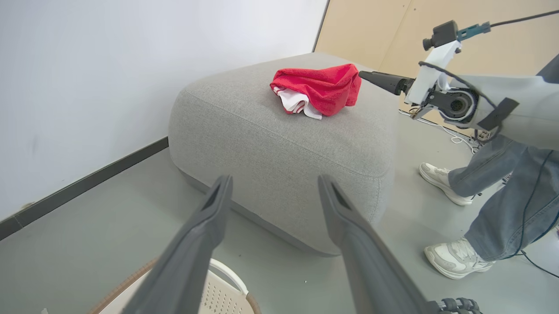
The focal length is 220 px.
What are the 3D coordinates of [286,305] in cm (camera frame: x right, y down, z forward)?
(1.5, 34.3, 49.8)

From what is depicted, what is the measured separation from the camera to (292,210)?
18.62 inches

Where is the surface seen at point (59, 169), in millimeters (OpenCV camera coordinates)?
(-553, 31, 517)

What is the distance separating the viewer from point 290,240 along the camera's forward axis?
56.1 centimetres

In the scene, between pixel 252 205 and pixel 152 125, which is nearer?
pixel 252 205

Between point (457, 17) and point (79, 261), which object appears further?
point (457, 17)

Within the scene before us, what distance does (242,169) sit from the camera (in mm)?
482

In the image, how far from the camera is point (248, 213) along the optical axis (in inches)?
22.99

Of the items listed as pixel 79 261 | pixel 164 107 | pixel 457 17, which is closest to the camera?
pixel 79 261

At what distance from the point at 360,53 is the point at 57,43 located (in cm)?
174.4

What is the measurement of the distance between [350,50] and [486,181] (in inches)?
50.25

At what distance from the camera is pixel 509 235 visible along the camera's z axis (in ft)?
1.945

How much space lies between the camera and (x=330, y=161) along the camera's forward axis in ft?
1.358

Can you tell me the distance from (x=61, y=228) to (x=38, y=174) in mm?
141

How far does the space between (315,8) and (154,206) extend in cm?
154.4

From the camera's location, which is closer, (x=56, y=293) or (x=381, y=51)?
(x=56, y=293)

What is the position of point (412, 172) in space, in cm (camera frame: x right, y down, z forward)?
(69.2, 8.3, 111.8)

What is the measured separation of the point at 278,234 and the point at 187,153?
1.050 ft

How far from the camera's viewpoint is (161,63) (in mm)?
641

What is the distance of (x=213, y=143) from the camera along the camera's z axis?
1.612 ft

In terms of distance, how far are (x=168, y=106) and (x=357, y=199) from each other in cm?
67.8

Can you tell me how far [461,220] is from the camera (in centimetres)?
89.7

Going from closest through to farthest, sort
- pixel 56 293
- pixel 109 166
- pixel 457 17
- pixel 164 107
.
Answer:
pixel 56 293 < pixel 109 166 < pixel 164 107 < pixel 457 17
